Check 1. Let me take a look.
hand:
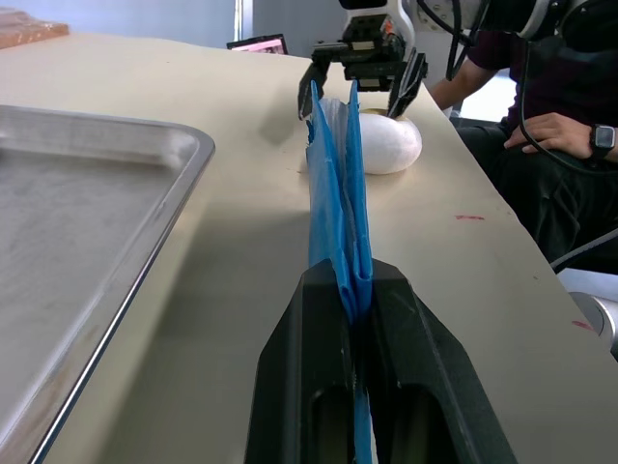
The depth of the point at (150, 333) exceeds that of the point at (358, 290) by 83 millimetres.
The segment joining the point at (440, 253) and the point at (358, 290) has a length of 162 millimetres.
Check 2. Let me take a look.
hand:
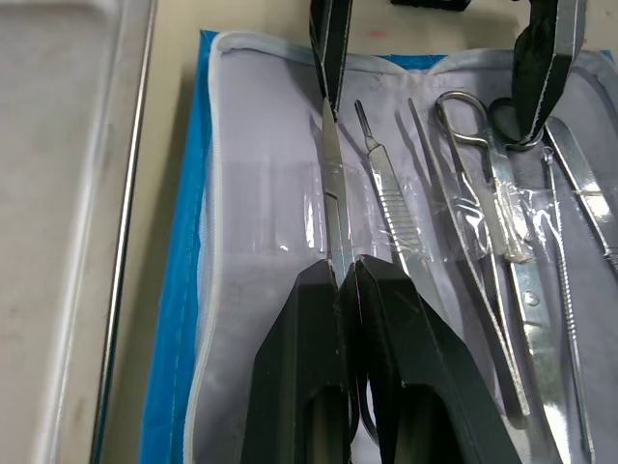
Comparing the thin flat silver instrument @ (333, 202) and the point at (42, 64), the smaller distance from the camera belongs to the thin flat silver instrument @ (333, 202).
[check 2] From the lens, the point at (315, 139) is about 140 millimetres away.
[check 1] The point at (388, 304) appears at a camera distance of 69 millimetres.
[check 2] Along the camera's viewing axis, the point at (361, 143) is 141 millimetres out.
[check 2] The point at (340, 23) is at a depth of 135 millimetres.
